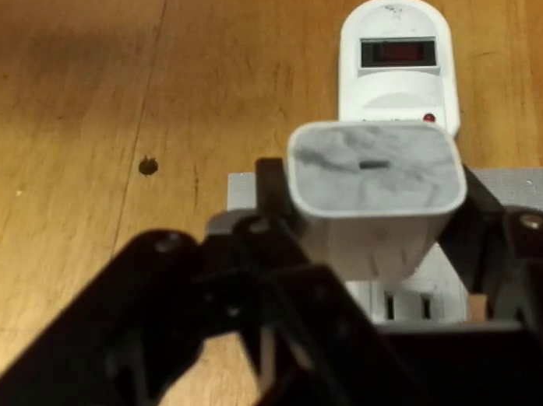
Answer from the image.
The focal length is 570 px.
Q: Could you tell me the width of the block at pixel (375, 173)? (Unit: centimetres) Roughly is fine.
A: 4 cm.
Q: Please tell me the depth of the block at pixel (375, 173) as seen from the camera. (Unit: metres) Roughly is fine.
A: 0.14 m.
